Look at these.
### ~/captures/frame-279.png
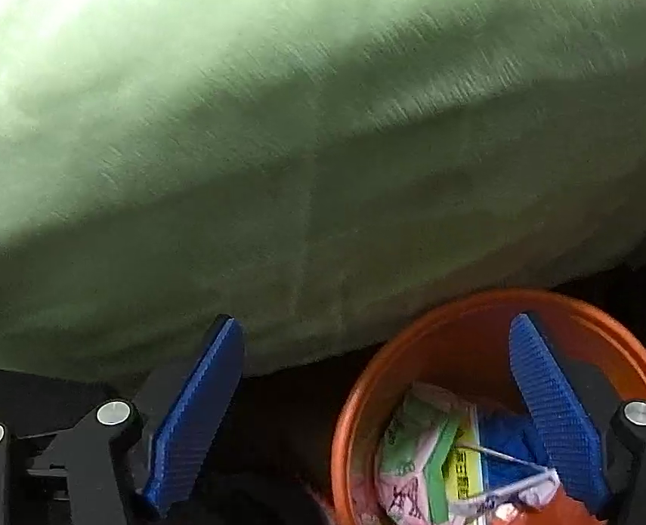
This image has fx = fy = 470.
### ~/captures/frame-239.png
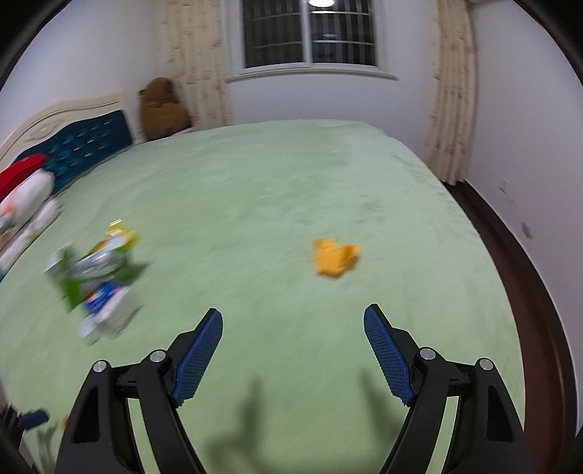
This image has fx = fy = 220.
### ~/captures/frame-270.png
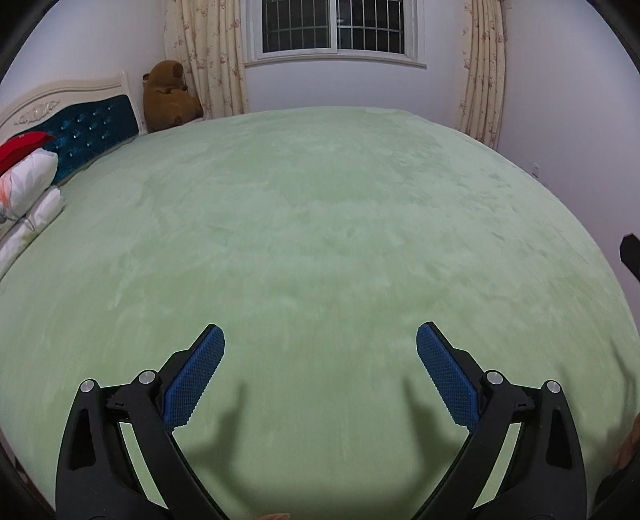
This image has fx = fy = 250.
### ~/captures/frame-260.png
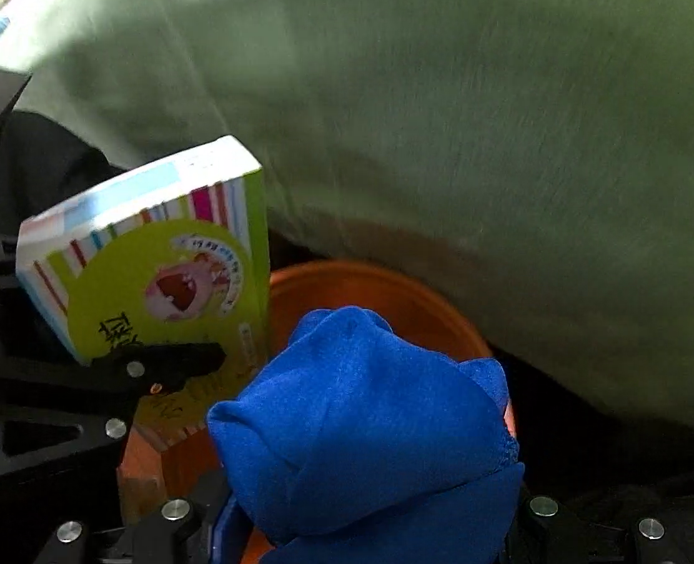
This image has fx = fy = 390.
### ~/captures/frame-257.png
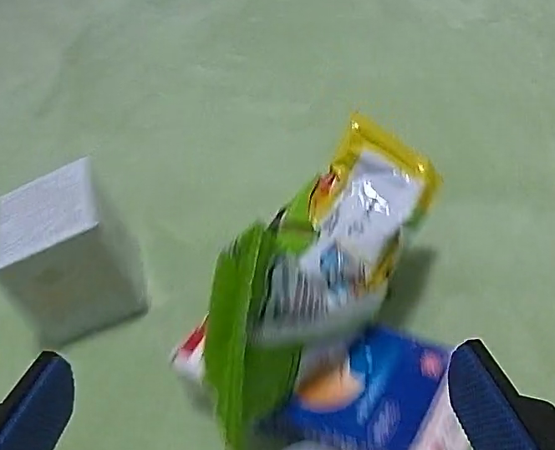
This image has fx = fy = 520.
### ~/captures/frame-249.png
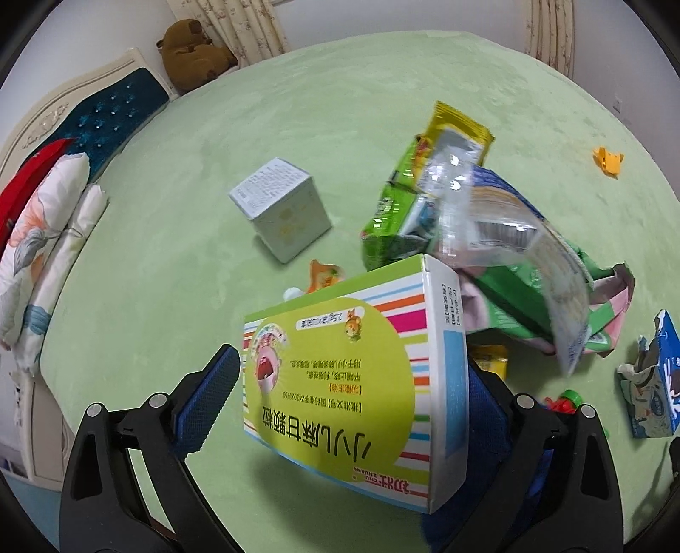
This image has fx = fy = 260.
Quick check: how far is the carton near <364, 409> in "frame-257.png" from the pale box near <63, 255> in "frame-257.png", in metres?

Roughly 0.145 meters in a straight line.

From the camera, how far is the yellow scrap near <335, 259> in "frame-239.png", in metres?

It's 0.231 meters away.

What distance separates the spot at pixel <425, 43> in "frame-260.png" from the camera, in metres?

Looks like 0.085 meters.

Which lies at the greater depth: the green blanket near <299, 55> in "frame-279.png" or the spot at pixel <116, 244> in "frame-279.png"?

The more distant is the spot at pixel <116, 244> in "frame-279.png".

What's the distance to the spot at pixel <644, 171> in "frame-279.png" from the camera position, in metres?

About 0.219 meters.

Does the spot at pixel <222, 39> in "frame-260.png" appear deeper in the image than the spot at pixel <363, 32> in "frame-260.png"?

Yep.

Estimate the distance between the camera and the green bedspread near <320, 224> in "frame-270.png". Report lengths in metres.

Maybe 0.275 meters.

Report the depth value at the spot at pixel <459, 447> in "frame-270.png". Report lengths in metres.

Close to 0.094 meters.

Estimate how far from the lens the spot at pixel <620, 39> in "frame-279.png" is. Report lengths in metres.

That's 0.140 meters.

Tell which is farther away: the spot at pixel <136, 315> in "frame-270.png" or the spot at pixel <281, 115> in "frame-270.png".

The spot at pixel <281, 115> in "frame-270.png", it's more distant.

